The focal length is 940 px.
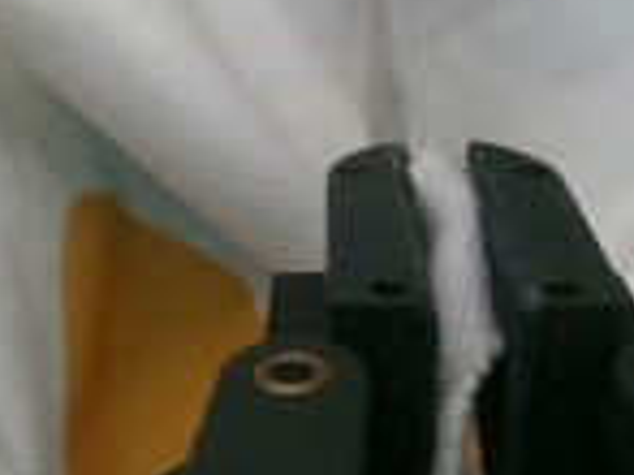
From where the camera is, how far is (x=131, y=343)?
0.182m

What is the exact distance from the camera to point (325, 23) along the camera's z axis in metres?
0.147

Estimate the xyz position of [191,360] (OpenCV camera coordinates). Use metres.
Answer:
(-0.024, 0.024, 0.185)

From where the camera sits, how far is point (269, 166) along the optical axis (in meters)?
0.136

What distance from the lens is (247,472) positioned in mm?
63

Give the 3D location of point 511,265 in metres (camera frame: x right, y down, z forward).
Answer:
(0.017, 0.002, 0.084)

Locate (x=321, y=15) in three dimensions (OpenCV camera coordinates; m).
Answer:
(0.001, -0.036, 0.148)

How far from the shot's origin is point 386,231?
89 mm

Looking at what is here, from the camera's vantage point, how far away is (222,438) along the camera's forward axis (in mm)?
67

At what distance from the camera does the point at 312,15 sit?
0.488ft

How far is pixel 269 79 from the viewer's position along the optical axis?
0.146 metres

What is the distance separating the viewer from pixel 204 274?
7.43 inches
